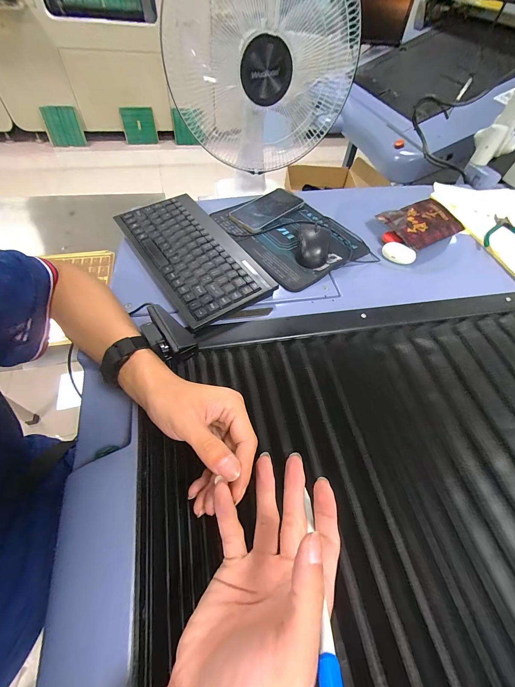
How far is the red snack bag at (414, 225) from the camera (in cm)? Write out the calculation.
Endpoints: (376, 215), (463, 229)
Actual size ≈ 18.8 cm
Size in the image = √((463 - 376)² + (229 - 215)²) = 88 px
Focal length ≈ 280 px
Depth = focal length × actual size / size in the image = 280 × 18.8 / 88 = 59.8 cm
